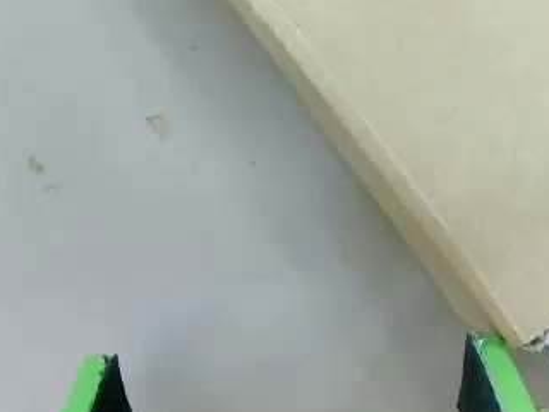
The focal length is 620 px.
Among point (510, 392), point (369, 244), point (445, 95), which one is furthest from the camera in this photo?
point (369, 244)

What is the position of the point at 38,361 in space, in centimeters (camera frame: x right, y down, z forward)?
(-10.3, 7.0, 25.6)

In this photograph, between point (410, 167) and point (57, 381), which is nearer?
point (410, 167)

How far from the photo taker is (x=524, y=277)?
131 mm

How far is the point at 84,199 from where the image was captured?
25.8cm

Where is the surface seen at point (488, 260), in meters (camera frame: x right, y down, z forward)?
(0.048, 0.012, 0.133)

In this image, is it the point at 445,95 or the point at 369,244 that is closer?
the point at 445,95

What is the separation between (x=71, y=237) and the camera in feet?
0.845

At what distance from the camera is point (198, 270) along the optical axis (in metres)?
0.249

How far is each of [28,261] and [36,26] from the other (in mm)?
109

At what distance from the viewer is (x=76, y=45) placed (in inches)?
10.41

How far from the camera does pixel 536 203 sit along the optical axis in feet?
0.432

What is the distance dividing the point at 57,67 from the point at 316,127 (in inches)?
4.74

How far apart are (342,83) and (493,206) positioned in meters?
0.046

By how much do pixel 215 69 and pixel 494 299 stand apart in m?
0.162

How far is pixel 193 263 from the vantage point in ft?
0.818

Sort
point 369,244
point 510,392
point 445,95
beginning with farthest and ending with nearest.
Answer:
point 369,244 > point 445,95 > point 510,392

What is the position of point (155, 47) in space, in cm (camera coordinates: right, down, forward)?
(-5.1, -6.8, 25.9)

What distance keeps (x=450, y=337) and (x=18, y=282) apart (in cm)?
18.5

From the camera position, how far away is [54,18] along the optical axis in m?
0.267

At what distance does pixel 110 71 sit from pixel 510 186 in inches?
7.34

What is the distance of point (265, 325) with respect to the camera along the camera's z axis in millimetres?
244

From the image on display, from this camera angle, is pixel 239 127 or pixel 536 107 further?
pixel 239 127
